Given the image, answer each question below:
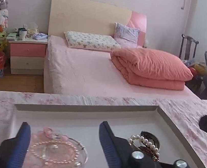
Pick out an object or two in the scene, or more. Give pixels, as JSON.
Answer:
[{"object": "pink bead bracelets", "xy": [51, 150]}]

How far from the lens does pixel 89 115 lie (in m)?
0.306

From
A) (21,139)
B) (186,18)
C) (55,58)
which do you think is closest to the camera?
(21,139)

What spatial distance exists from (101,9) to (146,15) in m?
0.801

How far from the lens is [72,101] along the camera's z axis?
14.18 inches

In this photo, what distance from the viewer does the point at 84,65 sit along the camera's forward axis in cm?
135.9

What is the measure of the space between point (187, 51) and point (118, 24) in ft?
4.392

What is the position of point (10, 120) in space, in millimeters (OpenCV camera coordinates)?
(-147, 60, 215)

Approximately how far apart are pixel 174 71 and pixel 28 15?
1854 mm

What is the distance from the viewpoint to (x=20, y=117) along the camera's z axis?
246 mm

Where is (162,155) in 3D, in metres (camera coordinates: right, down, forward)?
(0.126, 0.138, 0.274)

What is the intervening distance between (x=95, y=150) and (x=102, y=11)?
6.969 ft

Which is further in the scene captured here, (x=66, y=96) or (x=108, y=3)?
(x=108, y=3)

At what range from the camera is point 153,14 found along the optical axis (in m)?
2.402

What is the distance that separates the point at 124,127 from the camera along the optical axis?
0.316m

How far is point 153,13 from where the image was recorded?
94.51 inches

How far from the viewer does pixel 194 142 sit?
334mm

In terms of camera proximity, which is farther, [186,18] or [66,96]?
[186,18]
